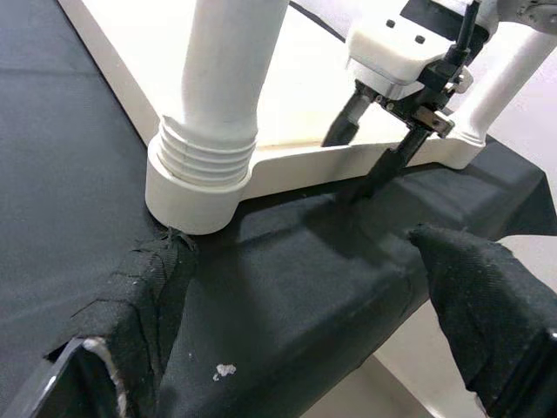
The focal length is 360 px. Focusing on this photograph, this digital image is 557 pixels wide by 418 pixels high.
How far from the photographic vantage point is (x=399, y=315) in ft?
0.876

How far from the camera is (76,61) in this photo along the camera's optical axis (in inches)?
10.92

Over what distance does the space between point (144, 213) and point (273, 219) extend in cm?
7.9

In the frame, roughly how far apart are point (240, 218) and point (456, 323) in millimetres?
155

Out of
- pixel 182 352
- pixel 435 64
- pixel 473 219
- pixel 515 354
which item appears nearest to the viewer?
pixel 515 354

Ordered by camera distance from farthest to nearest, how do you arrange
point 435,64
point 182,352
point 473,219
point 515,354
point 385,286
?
point 473,219, point 385,286, point 435,64, point 182,352, point 515,354

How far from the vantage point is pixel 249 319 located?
0.173 m

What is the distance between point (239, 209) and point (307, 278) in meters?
0.061

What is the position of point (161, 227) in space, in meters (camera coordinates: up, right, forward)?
(-0.011, -0.065, 0.193)

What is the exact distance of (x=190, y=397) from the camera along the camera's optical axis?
5.51 inches

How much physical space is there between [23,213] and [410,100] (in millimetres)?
224

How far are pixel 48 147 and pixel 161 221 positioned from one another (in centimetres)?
8.4

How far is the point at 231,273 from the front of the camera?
0.621 ft

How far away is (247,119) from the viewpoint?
168 mm

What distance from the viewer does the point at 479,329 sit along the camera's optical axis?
0.075 m

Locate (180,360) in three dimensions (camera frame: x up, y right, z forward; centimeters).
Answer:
(-6.4, -4.2, 14.8)

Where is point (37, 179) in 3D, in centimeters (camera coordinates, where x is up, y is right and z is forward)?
(1.5, -12.8, 18.6)

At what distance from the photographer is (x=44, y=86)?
24.1 cm

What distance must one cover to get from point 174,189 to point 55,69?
170 millimetres

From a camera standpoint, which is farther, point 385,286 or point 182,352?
point 385,286

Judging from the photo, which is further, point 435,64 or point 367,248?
point 367,248

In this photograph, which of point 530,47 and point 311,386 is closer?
point 311,386

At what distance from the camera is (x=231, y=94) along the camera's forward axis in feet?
0.510
